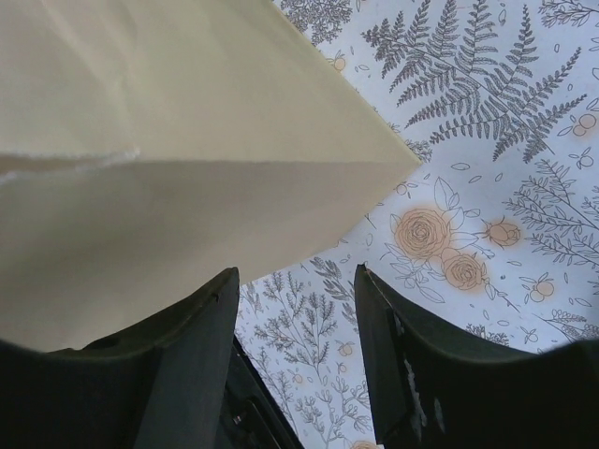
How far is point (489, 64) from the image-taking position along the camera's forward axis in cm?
24.7

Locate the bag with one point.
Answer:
[169,140]

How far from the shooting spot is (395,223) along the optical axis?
296mm

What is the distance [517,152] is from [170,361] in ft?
0.84

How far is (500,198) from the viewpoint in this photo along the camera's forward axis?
0.834 ft

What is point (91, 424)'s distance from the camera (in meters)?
0.05

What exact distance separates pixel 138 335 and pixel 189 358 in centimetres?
1.3

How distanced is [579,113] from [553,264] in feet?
0.32

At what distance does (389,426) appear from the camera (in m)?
0.09

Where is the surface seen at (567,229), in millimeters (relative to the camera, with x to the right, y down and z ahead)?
(174, 1, 236)

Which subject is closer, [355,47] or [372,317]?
[372,317]

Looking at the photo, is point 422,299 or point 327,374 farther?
point 327,374

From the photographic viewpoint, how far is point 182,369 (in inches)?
3.15

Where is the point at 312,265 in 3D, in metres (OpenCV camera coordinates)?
(0.011, 0.034, 0.344)

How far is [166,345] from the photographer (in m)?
0.07

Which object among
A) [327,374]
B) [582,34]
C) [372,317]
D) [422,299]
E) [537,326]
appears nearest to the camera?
[372,317]

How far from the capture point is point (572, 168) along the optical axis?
0.756ft

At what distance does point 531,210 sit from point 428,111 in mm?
99
